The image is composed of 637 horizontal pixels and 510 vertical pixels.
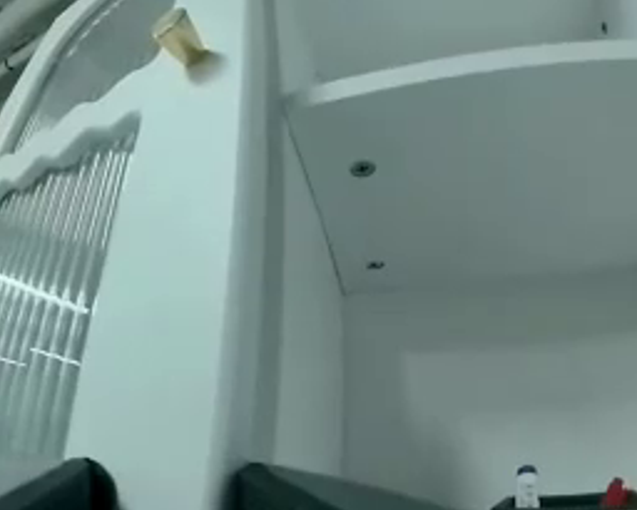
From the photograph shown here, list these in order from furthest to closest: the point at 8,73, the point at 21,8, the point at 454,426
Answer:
the point at 8,73, the point at 21,8, the point at 454,426

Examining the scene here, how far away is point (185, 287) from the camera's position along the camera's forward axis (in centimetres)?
11.1

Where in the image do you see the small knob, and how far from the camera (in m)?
[177, 41], 0.142 m

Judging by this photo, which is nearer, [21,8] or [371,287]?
[371,287]

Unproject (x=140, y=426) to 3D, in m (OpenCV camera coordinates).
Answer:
(-0.049, 0.051, 0.094)

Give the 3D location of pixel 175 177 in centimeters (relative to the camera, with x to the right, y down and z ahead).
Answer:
(-5.0, -2.9, 12.9)

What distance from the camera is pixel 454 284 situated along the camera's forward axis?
1.222 ft

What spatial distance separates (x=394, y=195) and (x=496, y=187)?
2.69 inches

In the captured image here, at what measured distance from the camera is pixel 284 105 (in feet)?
0.638

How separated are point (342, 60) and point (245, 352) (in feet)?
1.622

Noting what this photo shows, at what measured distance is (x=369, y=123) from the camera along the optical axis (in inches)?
8.20

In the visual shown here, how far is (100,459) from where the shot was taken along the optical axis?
0.293 feet

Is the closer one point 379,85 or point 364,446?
point 379,85

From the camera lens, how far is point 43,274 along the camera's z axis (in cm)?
14.1

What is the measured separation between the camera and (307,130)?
0.207 m

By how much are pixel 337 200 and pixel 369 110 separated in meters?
0.072

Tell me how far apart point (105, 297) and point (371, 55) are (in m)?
0.505

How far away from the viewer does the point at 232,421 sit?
9.8 cm
